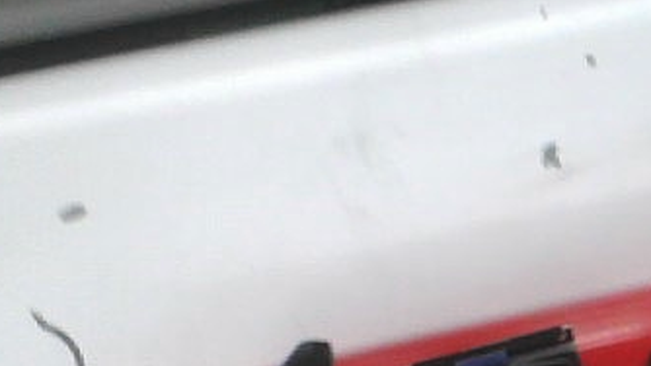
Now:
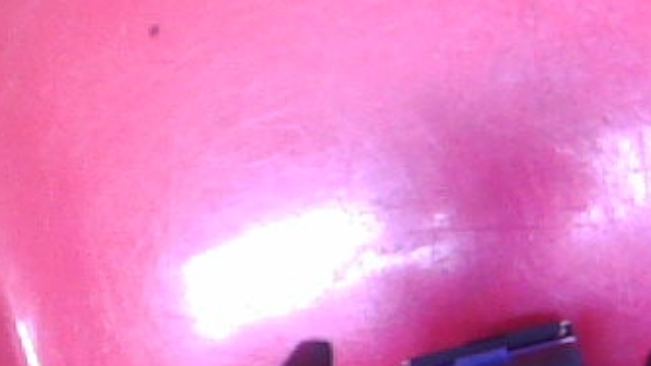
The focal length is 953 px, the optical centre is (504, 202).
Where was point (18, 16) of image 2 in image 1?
out of view
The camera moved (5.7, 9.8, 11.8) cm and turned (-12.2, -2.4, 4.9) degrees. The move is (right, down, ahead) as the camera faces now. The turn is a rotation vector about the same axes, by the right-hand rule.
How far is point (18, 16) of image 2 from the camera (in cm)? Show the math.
Same point in image 1: out of view, so can't triangulate
Depth ~ 17.6 cm
